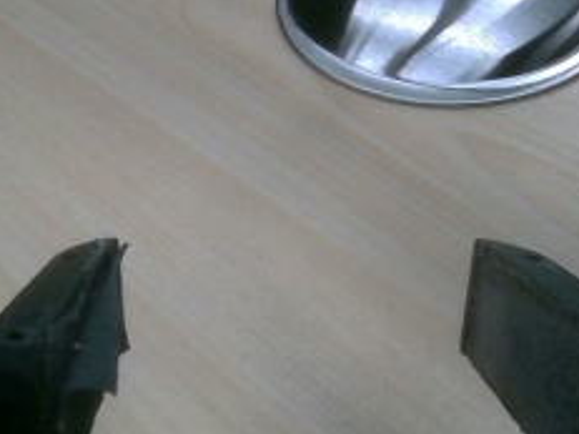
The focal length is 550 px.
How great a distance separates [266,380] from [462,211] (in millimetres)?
85

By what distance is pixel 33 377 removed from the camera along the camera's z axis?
62mm

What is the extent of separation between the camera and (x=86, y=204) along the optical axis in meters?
0.20

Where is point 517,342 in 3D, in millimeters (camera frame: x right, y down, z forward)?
(36, 20, 89)

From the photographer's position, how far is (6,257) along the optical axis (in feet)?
0.62

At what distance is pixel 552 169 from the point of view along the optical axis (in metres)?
0.19

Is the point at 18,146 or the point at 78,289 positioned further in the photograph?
the point at 18,146

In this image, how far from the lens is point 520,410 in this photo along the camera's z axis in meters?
0.09

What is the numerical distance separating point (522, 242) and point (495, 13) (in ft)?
0.36

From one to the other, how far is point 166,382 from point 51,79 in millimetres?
156

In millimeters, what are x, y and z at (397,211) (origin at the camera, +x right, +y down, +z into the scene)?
(36, -2, 187)

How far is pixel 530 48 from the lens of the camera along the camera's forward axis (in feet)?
0.73

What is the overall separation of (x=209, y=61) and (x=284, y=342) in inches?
5.26

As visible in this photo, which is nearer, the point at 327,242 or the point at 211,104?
the point at 327,242

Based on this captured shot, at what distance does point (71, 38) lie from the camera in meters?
0.26

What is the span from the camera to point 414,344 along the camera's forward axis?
0.527ft

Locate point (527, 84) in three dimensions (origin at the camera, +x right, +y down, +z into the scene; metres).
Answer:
(0.088, -0.049, 0.212)

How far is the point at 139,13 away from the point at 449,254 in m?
0.19

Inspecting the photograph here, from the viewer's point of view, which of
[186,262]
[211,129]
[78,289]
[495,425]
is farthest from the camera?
[211,129]

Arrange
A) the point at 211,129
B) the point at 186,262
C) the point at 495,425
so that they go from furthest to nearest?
1. the point at 211,129
2. the point at 186,262
3. the point at 495,425

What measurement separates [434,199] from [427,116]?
3.8cm

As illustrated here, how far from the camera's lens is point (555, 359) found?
80mm
